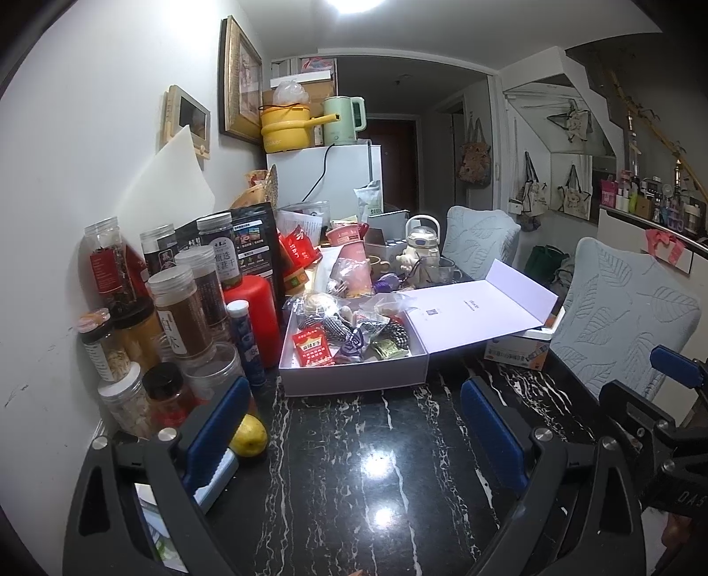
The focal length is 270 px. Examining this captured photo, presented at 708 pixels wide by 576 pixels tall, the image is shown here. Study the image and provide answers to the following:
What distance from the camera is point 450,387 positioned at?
0.396 m

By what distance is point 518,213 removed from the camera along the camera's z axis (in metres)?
1.821

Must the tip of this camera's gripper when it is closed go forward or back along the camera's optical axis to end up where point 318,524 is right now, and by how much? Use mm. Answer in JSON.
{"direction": "forward", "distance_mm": 82}

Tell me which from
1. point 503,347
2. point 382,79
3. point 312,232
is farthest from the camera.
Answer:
point 382,79

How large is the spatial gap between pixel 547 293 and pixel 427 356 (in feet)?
0.828

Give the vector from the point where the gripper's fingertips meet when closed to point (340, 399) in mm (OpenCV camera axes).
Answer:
(-17, 116, 262)

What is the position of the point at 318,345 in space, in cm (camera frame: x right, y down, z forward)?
(-5.9, 8.1, 47.1)

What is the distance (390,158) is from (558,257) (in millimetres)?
2785

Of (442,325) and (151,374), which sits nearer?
(151,374)

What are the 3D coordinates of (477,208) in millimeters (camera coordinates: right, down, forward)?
(1186, -858, 2284)

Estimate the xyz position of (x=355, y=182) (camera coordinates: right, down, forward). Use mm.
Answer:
(13, -519, 1128)

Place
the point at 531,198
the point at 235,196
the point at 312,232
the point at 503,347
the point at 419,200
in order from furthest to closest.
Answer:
the point at 419,200 > the point at 531,198 > the point at 235,196 > the point at 312,232 > the point at 503,347

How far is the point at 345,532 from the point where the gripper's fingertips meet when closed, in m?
0.218

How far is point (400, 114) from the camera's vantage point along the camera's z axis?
3294mm

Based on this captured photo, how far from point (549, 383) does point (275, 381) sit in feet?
1.561

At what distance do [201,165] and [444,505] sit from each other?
893 mm

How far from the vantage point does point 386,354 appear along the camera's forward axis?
1.512ft

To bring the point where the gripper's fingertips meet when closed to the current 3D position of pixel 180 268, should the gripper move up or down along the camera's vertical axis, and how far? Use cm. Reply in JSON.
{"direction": "up", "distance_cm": 7.2}

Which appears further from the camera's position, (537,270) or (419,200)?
(419,200)

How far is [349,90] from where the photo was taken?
2300 mm

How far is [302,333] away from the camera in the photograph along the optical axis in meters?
0.507

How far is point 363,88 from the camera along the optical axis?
222.8 centimetres

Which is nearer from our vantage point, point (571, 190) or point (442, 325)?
point (442, 325)

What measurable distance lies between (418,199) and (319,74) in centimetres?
311.4

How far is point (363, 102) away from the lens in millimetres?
1007

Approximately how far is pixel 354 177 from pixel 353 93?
2184 millimetres

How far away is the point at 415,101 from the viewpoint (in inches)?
104.21
